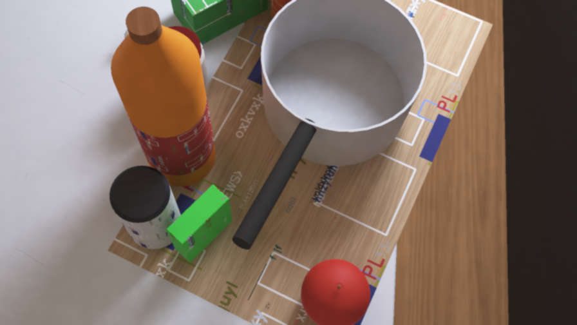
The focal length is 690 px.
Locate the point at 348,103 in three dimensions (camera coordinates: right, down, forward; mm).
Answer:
(81, -80, 926)

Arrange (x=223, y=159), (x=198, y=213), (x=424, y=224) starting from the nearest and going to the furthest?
(x=198, y=213) < (x=223, y=159) < (x=424, y=224)

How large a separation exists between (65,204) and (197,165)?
0.180m

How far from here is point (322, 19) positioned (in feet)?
3.008

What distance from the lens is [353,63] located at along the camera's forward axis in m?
0.949

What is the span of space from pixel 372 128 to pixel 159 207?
257 millimetres

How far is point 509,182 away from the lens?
1545 mm

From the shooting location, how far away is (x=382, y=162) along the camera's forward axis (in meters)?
0.900

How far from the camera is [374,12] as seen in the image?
88.8 cm

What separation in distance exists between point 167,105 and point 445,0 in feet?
4.097

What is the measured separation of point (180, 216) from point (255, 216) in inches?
4.00

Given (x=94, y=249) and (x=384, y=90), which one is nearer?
(x=94, y=249)

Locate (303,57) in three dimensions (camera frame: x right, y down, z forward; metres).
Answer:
(0.021, -0.146, 0.950)

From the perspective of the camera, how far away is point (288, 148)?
0.771 meters

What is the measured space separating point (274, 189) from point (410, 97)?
25.2cm

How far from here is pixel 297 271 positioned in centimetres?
84.2

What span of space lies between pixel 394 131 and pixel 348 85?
0.382 feet

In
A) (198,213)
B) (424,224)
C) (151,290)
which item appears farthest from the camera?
(424,224)

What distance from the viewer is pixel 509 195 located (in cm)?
153.1

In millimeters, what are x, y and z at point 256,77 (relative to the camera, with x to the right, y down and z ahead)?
(-44, -117, 940)

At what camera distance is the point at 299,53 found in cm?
95.2

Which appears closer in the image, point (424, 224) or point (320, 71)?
point (320, 71)

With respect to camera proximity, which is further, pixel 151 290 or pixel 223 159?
pixel 223 159
